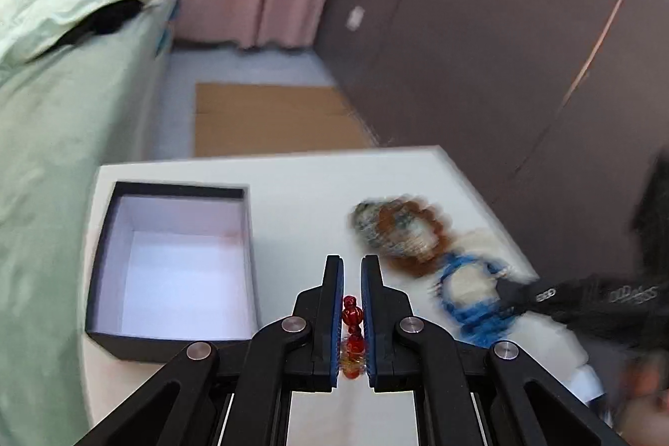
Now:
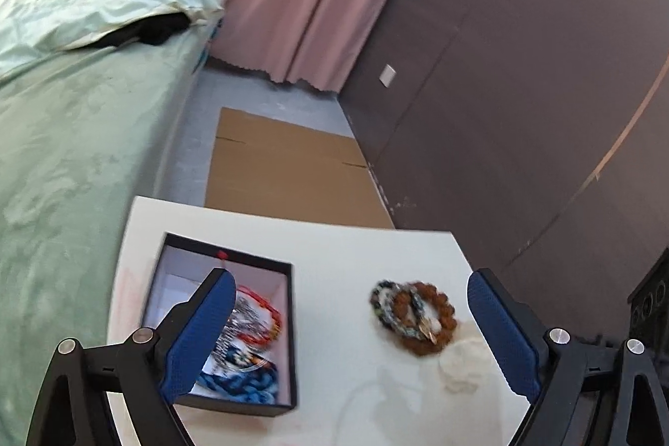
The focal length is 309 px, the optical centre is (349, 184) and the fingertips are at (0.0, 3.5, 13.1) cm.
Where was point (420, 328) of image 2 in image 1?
[411, 243]
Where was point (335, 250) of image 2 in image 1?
[308, 178]
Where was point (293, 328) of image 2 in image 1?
[253, 254]
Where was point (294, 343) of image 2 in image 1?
[255, 269]
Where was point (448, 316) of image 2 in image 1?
[445, 228]
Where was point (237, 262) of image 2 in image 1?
[191, 198]
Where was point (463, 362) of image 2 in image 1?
[466, 276]
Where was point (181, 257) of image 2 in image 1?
[140, 207]
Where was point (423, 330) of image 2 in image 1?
[415, 245]
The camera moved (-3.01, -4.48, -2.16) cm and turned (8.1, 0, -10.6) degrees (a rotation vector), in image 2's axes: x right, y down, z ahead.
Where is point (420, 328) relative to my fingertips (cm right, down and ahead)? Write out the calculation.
Match in image 1: (411, 243)
Lens distortion: too large to triangulate
Depth by eye ≈ 27.0 cm
Right of the camera ≈ 6.9 cm
Down from the camera ≈ 14.0 cm
Offset = (right, down, depth) - fingertips = (6.9, 14.0, 27.0) - (0.0, 3.5, 13.1) = (6.9, 10.5, 13.9) cm
Is that point where the fingertips would close? no
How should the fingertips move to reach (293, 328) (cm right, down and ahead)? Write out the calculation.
Match in image 1: (253, 254)
Lens distortion: noticeable, but triangulation still works here
Corrected for the turn = (253, 254) rotated by (-8.1, 0, 10.6) degrees = (233, 281)
Shift in x = 233 - 293 = -60 px
Pixels from centre = 233 - 349 = -116 px
Depth = (focal length × move right - pixels from centre × move ahead) / shift = (309 × (-3.01) - (-116) × (-2.16)) / (-60) = (-930.09 - 250.56) / (-60) = -1180.65 / (-60) = 19.7 cm
Right of the camera ≈ -4.0 cm
Down from the camera ≈ 10.2 cm
Offset = (right, down, depth) - fingertips = (-4.0, 10.2, 19.7) - (0.0, 3.5, 13.1) = (-4.0, 6.7, 6.6) cm
Is that point where the fingertips would close? no
